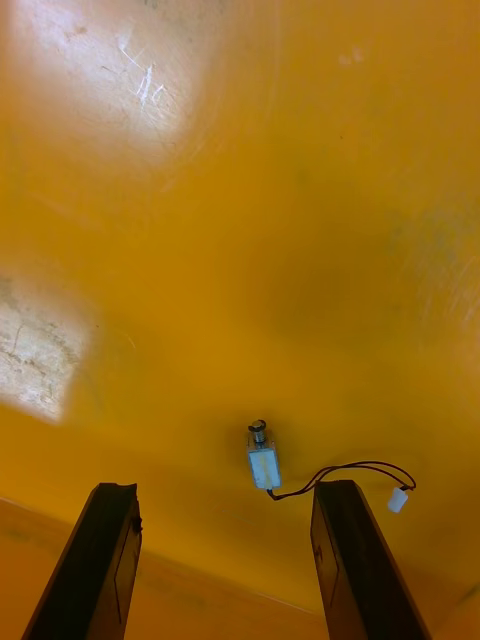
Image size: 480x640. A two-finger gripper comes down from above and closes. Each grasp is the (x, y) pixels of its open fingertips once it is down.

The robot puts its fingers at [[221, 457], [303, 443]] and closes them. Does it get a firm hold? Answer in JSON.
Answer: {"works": true}

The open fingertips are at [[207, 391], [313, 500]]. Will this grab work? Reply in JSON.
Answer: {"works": true}

